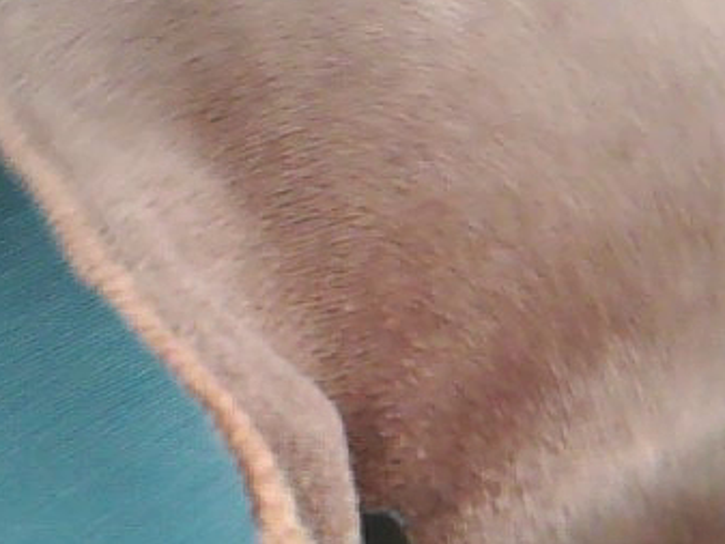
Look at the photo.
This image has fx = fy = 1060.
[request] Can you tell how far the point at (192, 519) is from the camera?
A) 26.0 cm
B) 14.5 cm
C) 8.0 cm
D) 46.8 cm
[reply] A
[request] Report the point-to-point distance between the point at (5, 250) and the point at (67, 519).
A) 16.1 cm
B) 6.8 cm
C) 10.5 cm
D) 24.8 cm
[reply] B
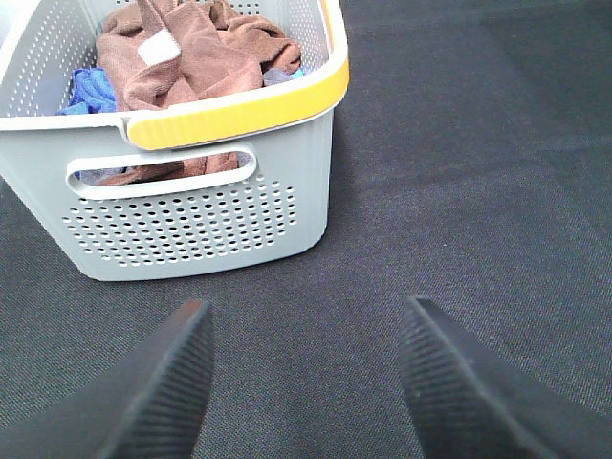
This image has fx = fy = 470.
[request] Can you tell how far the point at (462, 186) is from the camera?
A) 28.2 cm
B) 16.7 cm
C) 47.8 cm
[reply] C
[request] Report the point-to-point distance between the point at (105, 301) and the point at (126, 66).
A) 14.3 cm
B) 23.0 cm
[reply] B
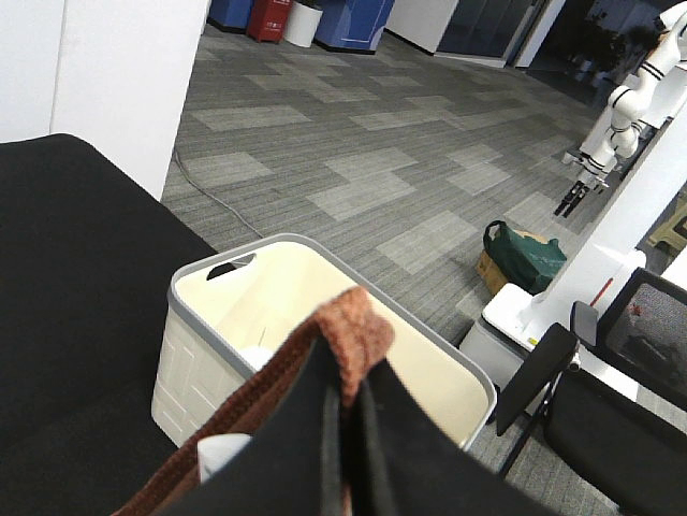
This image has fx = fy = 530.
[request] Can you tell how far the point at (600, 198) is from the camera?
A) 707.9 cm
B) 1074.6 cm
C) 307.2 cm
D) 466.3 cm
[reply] D
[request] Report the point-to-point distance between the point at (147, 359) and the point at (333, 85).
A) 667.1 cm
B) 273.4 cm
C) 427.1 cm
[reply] C
